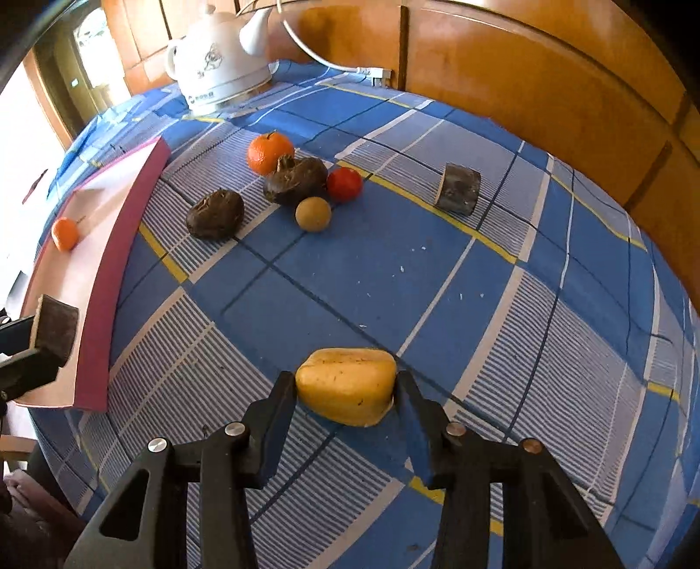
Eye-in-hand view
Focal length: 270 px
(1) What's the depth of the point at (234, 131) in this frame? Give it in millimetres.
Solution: 243 mm
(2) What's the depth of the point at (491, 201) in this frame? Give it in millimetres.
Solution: 188 mm
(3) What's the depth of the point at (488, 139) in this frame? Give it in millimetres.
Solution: 228 mm
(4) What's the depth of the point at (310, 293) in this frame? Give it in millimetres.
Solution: 157 mm
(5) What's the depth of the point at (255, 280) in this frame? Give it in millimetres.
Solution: 161 mm
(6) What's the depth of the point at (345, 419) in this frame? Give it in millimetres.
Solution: 110 mm
